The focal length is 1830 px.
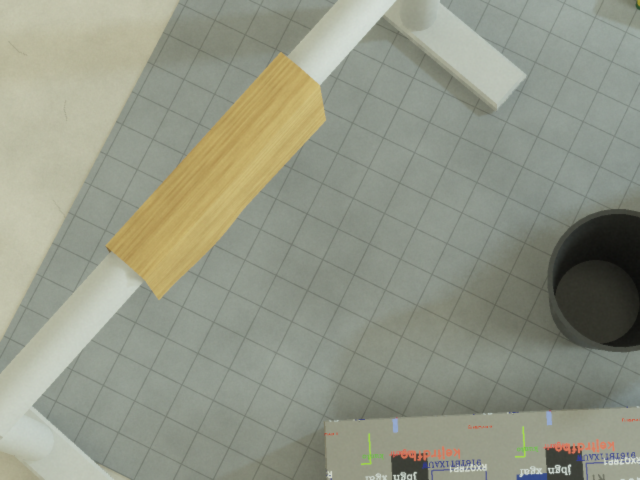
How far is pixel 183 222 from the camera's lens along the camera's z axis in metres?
0.99

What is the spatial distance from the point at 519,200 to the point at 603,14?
0.14 meters

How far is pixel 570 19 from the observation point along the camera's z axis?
47.35 inches

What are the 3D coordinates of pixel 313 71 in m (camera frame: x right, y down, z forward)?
(-0.004, -0.093, 1.007)

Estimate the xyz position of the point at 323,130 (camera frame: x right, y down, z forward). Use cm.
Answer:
(0.2, -7.1, 119.0)

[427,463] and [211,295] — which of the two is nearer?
[427,463]

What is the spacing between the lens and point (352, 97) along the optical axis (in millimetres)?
1194

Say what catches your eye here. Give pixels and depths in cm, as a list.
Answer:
- cup [598,281]: 116.9 cm

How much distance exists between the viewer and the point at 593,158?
1.19 meters

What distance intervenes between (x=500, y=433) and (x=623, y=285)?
0.14 metres

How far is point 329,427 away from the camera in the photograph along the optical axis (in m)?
1.10

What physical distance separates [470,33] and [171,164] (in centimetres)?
21.2

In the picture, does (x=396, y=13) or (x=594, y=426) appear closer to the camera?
(x=594, y=426)

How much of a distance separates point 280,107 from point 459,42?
0.740ft

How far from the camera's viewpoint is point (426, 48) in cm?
118.9

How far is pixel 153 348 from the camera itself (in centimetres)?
116.6

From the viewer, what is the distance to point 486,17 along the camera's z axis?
1.20m
